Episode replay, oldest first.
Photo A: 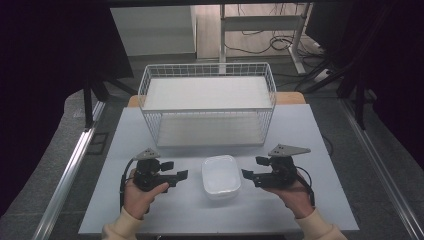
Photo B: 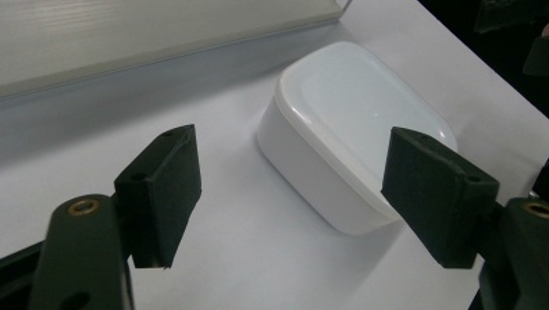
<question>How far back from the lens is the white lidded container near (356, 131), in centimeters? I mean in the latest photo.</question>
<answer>19.1 centimetres</answer>
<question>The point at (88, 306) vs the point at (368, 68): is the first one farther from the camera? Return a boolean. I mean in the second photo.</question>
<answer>False</answer>
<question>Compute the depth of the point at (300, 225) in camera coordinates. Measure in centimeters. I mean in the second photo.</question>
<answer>21.6 centimetres</answer>
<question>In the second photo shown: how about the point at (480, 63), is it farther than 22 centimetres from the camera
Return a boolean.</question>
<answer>True</answer>
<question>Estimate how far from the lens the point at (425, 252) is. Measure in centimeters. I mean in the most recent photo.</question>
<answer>24.6 centimetres</answer>
